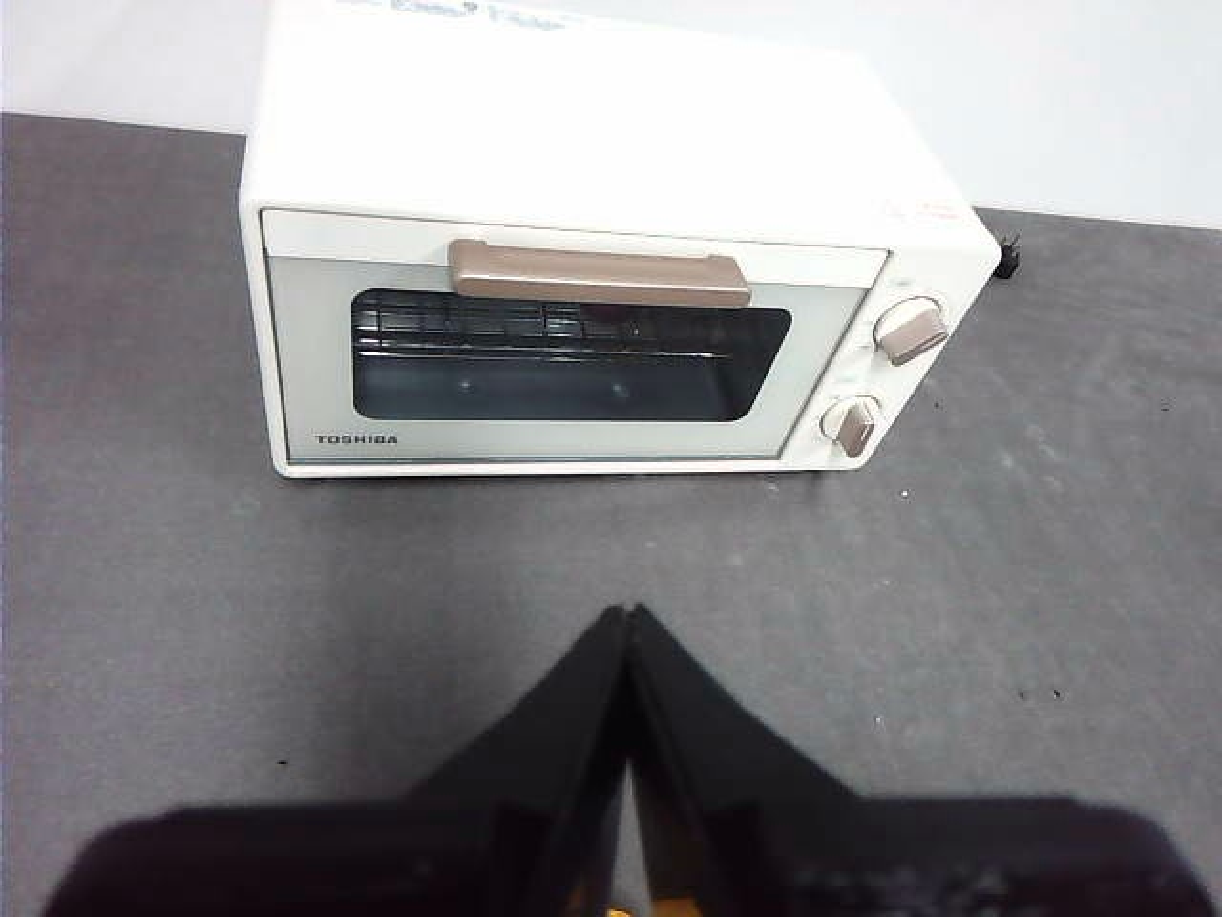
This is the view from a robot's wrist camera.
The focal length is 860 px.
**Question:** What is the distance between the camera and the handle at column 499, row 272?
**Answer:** 36.1 centimeters

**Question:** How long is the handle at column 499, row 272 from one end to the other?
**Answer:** 13.3 centimeters

